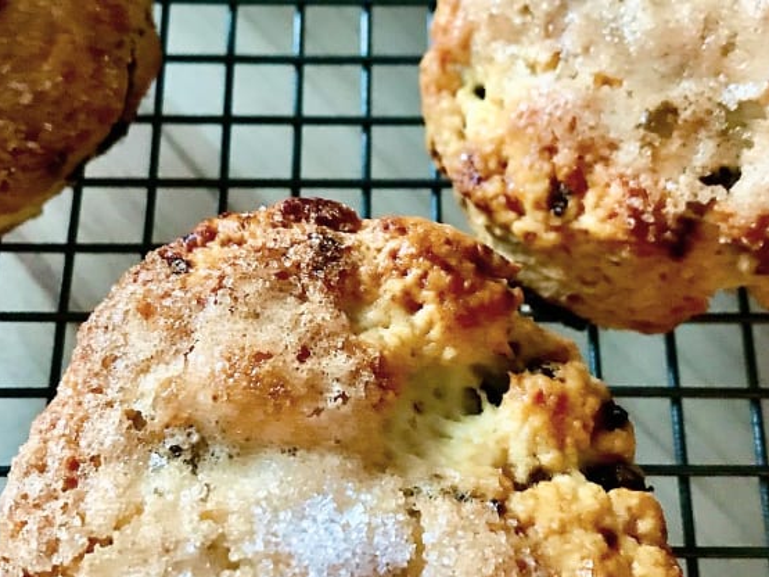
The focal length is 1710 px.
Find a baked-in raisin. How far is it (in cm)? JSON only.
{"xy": [617, 476], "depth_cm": 20.9}
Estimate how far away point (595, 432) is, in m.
0.211
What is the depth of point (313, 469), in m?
0.203
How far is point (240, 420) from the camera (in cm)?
20.5
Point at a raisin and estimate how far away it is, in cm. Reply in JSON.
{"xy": [320, 214], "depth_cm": 22.0}
